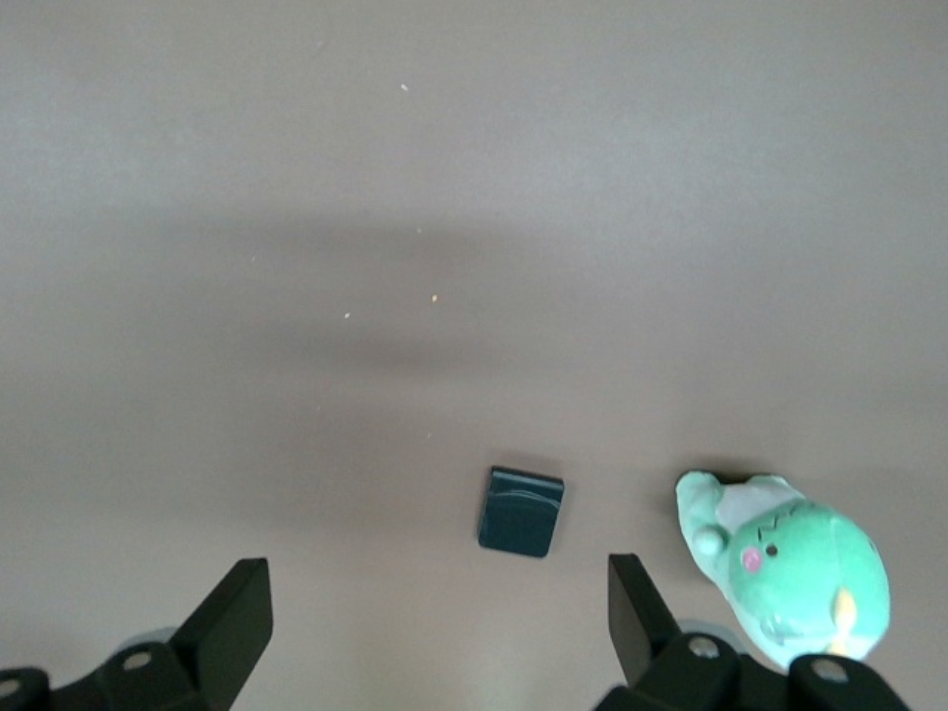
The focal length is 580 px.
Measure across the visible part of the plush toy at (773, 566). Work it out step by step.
Real size ≈ 10.9 cm
Endpoints: (726, 601), (844, 516)
Size in pixels = √((844 - 726)² + (601 - 516)²) = 145 px
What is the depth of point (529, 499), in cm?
55.4
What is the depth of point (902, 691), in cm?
59.8
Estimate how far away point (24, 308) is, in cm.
54.9
